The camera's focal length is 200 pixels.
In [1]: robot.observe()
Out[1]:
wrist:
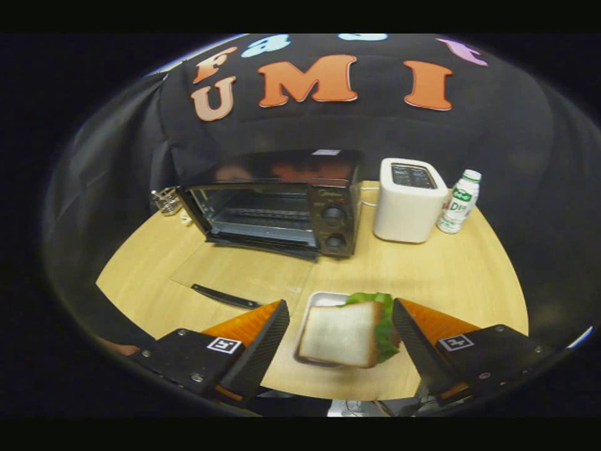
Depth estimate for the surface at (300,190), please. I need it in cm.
about 29.5 centimetres
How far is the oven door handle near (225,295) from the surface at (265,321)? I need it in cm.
about 29.0 centimetres
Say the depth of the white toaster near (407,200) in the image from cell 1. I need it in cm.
about 31.6 centimetres
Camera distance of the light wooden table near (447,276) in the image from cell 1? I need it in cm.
about 30.5 centimetres
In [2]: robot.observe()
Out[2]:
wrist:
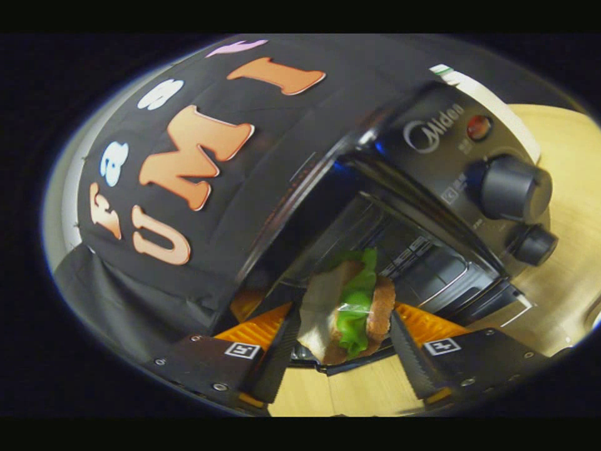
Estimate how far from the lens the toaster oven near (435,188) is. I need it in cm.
about 6.7 centimetres
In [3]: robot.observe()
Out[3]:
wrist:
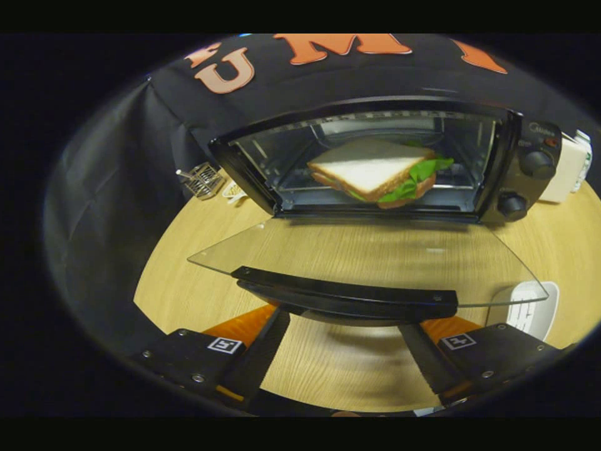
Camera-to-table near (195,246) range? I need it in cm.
about 51.1 centimetres
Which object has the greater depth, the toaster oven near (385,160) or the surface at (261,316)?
the toaster oven near (385,160)
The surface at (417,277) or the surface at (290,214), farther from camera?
the surface at (290,214)
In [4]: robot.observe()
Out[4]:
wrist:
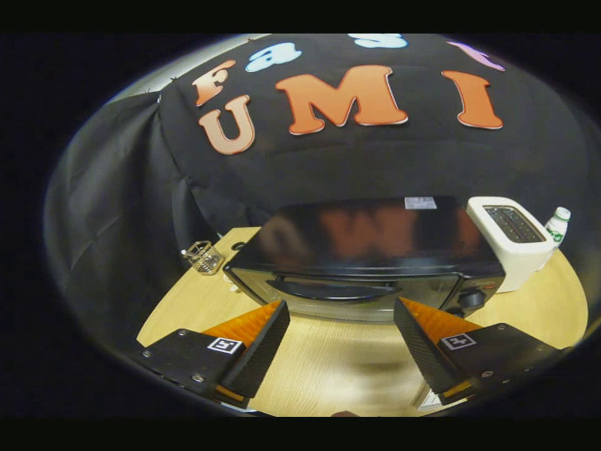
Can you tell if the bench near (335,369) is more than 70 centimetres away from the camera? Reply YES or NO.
NO
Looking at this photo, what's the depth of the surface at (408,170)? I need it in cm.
about 50.2 centimetres
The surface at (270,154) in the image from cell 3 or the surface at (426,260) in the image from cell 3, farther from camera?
the surface at (270,154) in the image from cell 3
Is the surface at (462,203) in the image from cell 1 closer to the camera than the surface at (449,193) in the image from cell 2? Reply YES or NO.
NO
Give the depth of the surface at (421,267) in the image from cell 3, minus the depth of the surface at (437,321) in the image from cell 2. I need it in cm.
13.1 centimetres
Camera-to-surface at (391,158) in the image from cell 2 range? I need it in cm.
about 6.5 centimetres
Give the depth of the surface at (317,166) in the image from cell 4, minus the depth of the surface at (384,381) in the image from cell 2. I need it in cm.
46.1 centimetres
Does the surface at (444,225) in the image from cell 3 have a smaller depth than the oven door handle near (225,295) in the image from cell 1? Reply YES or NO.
YES
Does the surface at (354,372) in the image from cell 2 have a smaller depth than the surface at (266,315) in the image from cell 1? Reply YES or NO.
NO
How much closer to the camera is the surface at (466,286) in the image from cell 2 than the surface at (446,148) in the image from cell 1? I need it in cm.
37.2 centimetres
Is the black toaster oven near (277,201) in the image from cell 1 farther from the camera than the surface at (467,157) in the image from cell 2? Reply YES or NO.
YES
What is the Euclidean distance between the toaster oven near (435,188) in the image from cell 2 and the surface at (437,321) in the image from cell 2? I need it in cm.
about 8.0 centimetres
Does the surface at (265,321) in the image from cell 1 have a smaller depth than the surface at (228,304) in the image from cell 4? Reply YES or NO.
YES
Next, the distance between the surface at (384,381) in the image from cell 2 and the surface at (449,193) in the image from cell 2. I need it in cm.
about 25.9 centimetres
